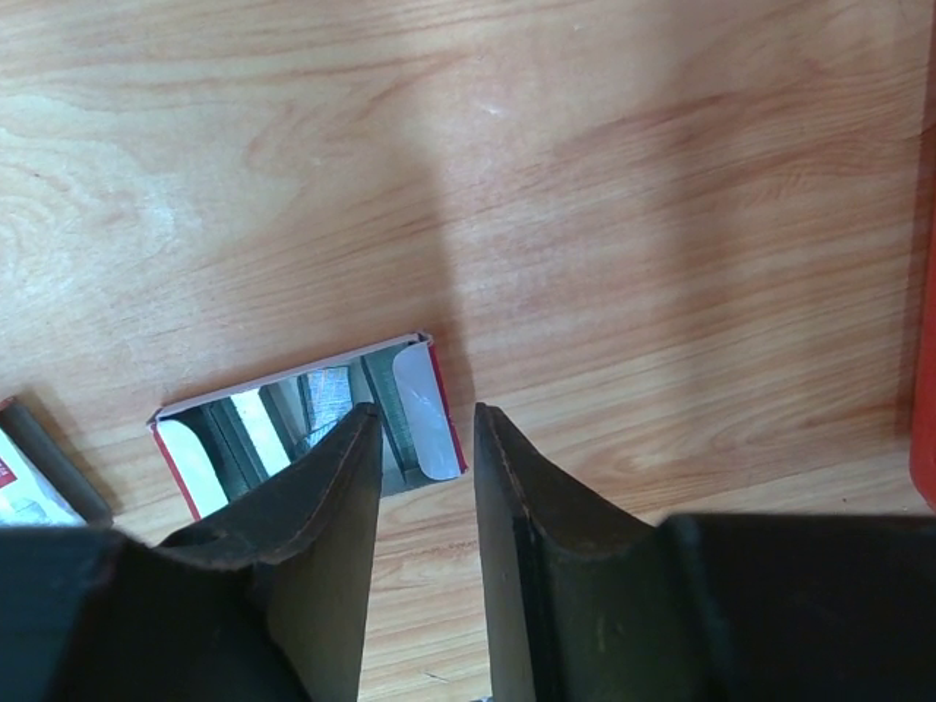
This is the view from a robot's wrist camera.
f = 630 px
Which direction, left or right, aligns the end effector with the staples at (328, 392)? left
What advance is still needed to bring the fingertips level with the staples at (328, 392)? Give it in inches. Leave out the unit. 0.4
